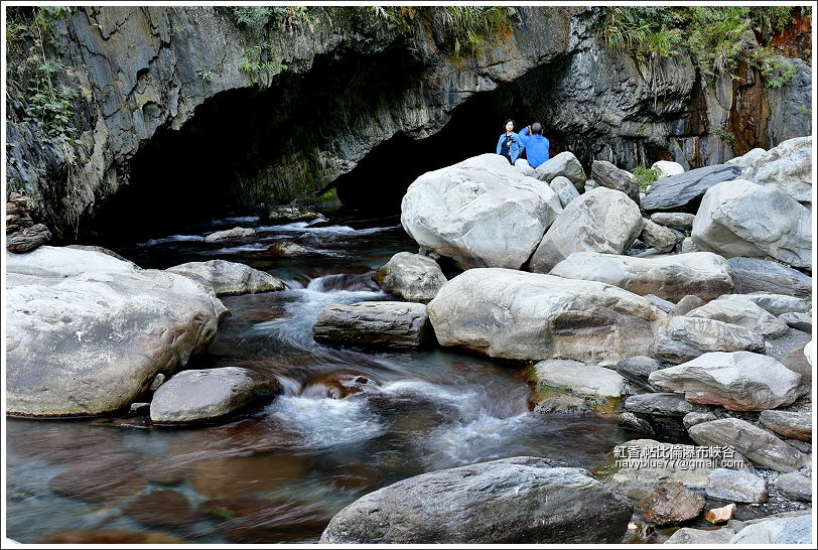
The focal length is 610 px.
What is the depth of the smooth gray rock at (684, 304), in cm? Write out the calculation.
Endpoints: (669, 314), (701, 298)
True size ≈ 37.0 cm
Size in pixels = √((701 − 669)² + (314 − 298)²) = 36 px
Depth = focal length × true size / size in pixels = 610 × 37.0 / 36 = 626.9 cm
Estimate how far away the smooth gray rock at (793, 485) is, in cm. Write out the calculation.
Endpoints: (775, 486), (811, 486)
True size ≈ 23.0 cm
Size in pixels = 811 − 775 = 36 px
Depth = focal length × true size / size in pixels = 610 × 23.0 / 36 = 389.7 cm
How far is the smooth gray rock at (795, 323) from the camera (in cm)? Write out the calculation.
Endpoints: (778, 316), (812, 325)
True size ≈ 33.2 cm
Size in pixels = √((812 − 778)² + (325 − 316)²) = 35 px
Depth = focal length × true size / size in pixels = 610 × 33.2 / 35 = 578.6 cm
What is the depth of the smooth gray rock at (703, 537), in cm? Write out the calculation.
Endpoints: (671, 535), (733, 536)
True size ≈ 32.3 cm
Size in pixels = √((733 − 671)² + (536 − 535)²) = 62 px
Depth = focal length × true size / size in pixels = 610 × 32.3 / 62 = 317.8 cm
